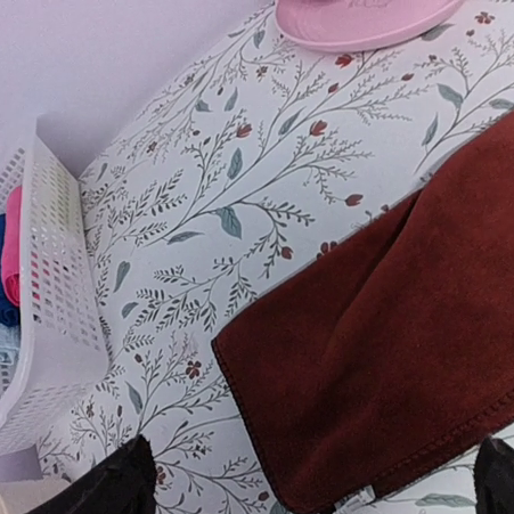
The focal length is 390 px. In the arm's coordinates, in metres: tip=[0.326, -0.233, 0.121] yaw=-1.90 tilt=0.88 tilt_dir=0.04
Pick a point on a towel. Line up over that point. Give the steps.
Towel: at (459, 310)
Going straight down, the gripper lands at: (399, 435)
Offset right in the picture ≈ 0.037 m
Offset up in the picture ≈ 0.062 m
Picture right, in the arm's axes = (cos(yaw), sin(yaw)) = (cos(-1.90), sin(-1.90)) = (-0.323, -0.946)
Picture up, in the arm's axes = (-sin(yaw), cos(yaw)) = (0.946, -0.323)
Move = offset right × picture right + offset up × picture up = 0.037 × (-0.323, -0.946) + 0.062 × (0.946, -0.323) = (0.047, -0.055) m
New position = tip + move = (0.326, -0.233) + (0.047, -0.055) = (0.373, -0.288) m
Distance to move = √(0.047² + (-0.055)²) = 0.072 m
Lined up before the move (within 0.02 m)? 0.072 ≥ 0.02, so no
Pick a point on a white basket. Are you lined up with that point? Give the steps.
White basket: at (6, 407)
Going straight down, the gripper lands at: (399, 435)
Offset right in the picture ≈ -0.237 m
Offset up in the picture ≈ -0.005 m (as if seen from straight overhead; perspective puts the point's pixel above the landing spot)
Picture right, in the arm's axes = (cos(yaw), sin(yaw)) = (cos(-1.90), sin(-1.90)) = (-0.323, -0.946)
Picture up, in the arm's axes = (-sin(yaw), cos(yaw)) = (0.946, -0.323)
Move = offset right × picture right + offset up × picture up = -0.237 × (-0.323, -0.946) + (-0.005) × (0.946, -0.323) = (0.072, 0.226) m
New position = tip + move = (0.326, -0.233) + (0.072, 0.226) = (0.398, -0.007) m
Distance to move = √(0.072² + 0.226²) = 0.237 m
Lined up (within 0.02 m)? 0.237 ≥ 0.02, so no
